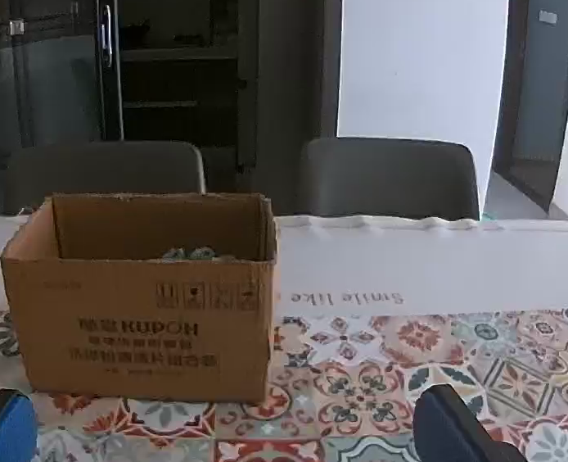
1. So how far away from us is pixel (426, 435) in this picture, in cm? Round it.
Estimated at 11 cm.
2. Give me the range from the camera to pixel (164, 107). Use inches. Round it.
About 133 in from the camera.
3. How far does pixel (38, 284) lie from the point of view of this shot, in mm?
Close to 382 mm.
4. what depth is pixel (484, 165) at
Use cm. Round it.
Its depth is about 175 cm.
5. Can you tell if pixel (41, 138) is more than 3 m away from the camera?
no
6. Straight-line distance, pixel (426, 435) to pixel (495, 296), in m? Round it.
It's about 0.61 m.
